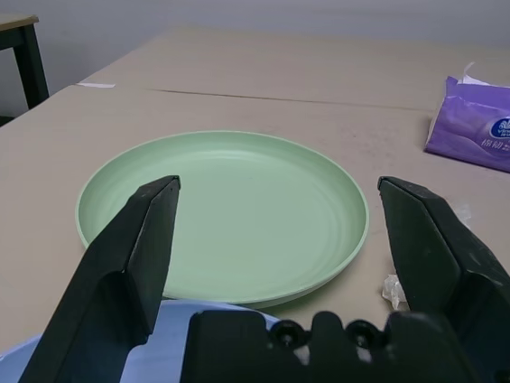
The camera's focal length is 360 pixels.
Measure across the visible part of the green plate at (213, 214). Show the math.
Real size ≈ 18.1 cm
Edges: (79, 200), (366, 232)
Size in pixels = sqrt((366 - 79)^2 + (232 - 200)^2) = 289 px
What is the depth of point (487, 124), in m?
0.330
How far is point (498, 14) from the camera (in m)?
1.055
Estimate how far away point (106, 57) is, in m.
1.370
